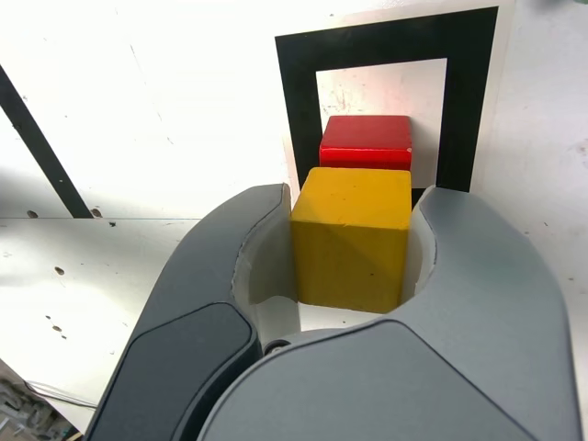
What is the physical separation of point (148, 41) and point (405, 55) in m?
0.13

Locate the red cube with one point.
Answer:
(365,141)

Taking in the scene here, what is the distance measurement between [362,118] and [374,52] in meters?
0.03

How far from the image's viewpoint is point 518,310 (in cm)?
6.3

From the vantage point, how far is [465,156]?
19.0 cm

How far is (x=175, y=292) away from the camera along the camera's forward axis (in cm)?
7.9

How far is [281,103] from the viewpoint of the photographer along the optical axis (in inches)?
7.58

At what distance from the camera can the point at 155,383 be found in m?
0.06

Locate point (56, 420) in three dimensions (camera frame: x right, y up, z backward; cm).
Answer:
(-180.2, -152.9, -272.7)

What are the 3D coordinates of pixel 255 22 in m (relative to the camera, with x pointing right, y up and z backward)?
(-0.017, 0.095, -0.171)

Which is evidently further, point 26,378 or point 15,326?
point 26,378

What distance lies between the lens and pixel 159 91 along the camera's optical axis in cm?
20.3

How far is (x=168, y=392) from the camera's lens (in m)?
0.06

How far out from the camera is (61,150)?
0.24 meters

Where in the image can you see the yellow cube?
[352,236]

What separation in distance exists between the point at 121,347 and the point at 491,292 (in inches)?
16.83

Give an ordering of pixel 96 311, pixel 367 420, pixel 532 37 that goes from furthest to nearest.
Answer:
pixel 96 311
pixel 532 37
pixel 367 420

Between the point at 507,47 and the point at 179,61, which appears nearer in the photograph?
the point at 507,47

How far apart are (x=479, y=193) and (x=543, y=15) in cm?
8.8
